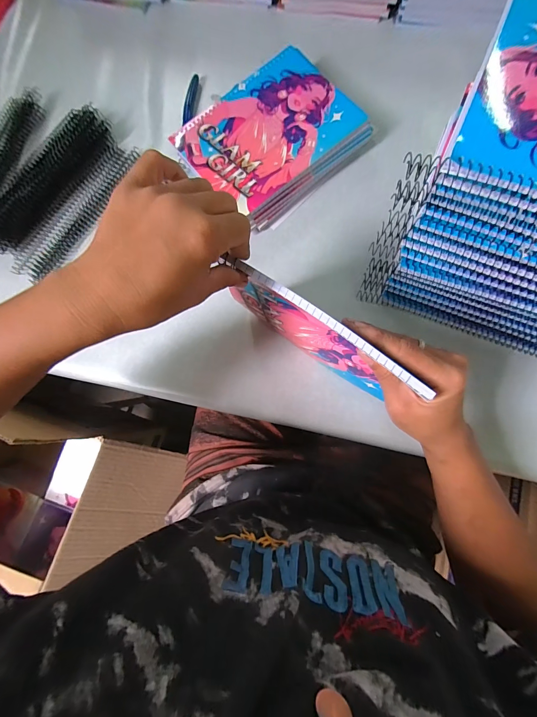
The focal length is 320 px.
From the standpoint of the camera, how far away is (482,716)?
162 mm

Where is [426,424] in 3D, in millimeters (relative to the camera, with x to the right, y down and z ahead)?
(124, 52, 248)

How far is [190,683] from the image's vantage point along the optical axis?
0.506 ft

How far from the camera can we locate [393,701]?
0.541ft

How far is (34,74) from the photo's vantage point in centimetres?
45.7

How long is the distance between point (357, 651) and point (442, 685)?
45mm

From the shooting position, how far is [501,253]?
0.26 meters

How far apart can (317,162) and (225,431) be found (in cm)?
39.6

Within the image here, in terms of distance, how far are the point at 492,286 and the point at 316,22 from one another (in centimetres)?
46.6

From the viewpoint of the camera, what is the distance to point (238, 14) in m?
0.46

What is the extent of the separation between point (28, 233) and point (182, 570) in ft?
1.49

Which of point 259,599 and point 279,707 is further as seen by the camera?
point 259,599

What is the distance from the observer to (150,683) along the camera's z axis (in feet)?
0.50

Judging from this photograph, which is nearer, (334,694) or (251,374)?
(334,694)

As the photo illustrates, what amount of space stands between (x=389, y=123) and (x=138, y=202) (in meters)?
0.40

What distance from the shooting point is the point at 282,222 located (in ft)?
1.33

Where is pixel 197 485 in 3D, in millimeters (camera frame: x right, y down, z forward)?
(-104, 186, 465)

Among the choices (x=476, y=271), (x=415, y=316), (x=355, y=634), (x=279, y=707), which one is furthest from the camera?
(x=415, y=316)

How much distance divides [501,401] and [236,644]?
34.1 centimetres

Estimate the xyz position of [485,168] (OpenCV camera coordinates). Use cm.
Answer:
(14.0, -12.2, 20.3)

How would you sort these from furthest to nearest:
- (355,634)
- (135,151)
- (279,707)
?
(135,151) → (355,634) → (279,707)

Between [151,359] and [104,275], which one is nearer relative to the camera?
[104,275]

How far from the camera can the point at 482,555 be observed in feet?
0.87
